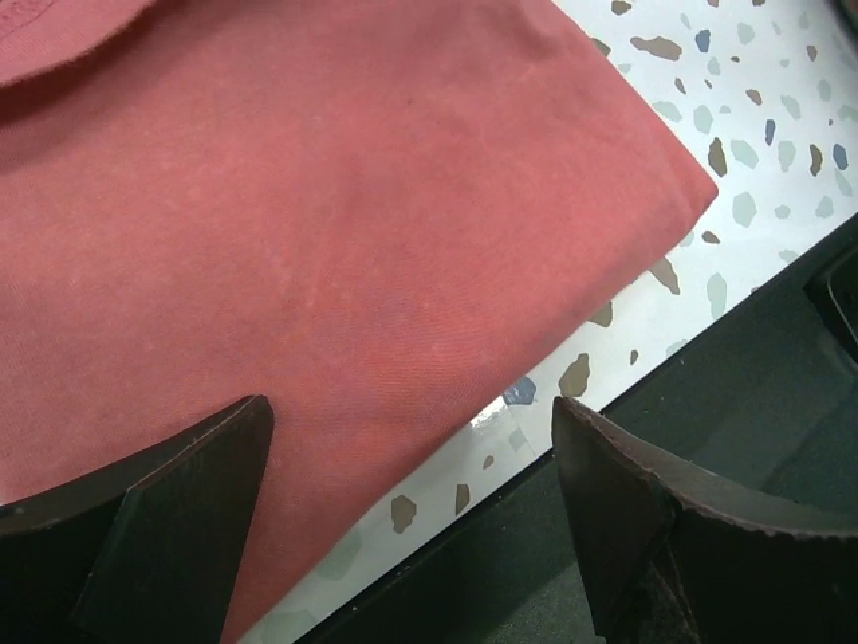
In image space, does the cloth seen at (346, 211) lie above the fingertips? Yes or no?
Yes.
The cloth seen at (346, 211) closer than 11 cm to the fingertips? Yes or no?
Yes.
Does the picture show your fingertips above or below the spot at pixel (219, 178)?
Below.
